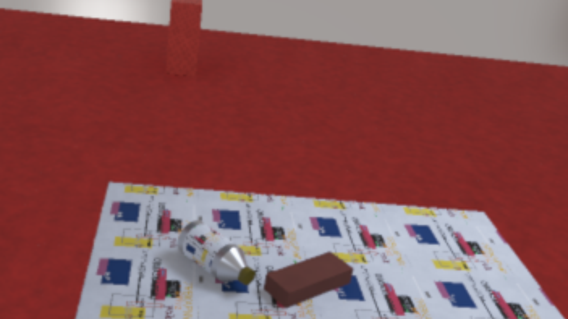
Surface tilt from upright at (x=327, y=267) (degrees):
88
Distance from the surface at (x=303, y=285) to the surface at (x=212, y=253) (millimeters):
165
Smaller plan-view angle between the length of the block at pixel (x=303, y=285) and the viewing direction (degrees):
45
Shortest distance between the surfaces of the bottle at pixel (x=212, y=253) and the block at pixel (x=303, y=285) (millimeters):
20
